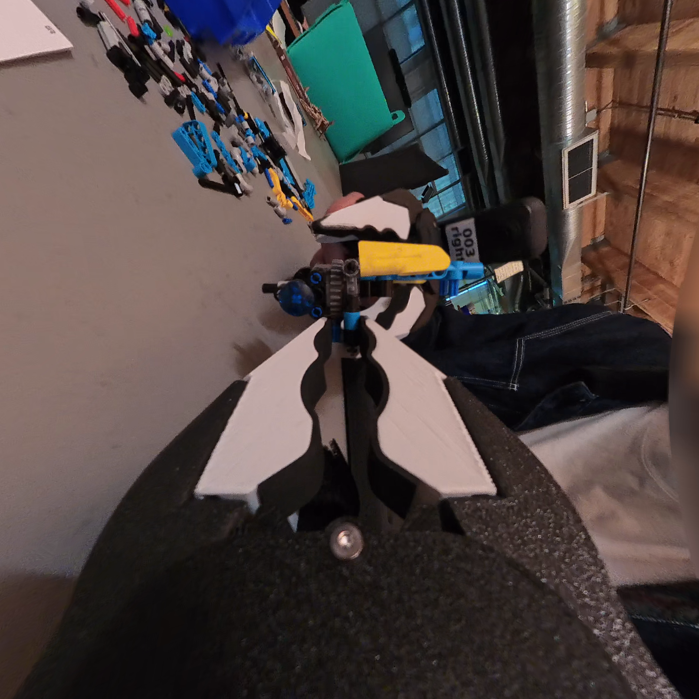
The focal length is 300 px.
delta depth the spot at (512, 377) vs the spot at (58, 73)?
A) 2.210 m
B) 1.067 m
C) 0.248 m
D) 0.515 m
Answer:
C
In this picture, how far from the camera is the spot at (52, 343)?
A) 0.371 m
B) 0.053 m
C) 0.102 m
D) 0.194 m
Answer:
C
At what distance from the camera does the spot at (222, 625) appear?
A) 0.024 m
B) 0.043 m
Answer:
B
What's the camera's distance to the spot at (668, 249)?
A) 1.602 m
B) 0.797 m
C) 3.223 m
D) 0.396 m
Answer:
C
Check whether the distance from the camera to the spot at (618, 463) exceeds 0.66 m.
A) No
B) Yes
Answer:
A
